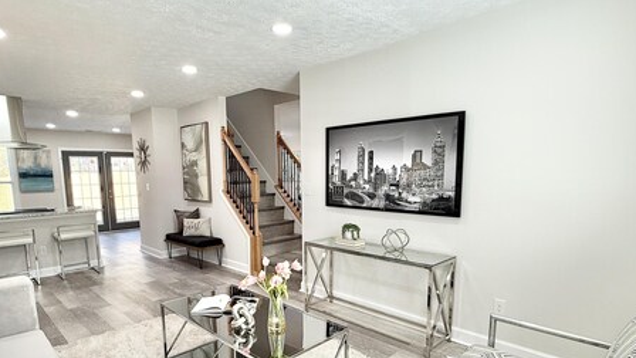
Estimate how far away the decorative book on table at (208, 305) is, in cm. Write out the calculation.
Edge pixels: (191, 308), (231, 305)
True size ≈ 28.5 cm
Size in the image = √((231 - 191)² + (308 - 305)²) = 40 px
Focal length ≈ 350 px
Distance = focal length × true size / size in the image = 350 × 28.5 / 40 = 249.4 cm
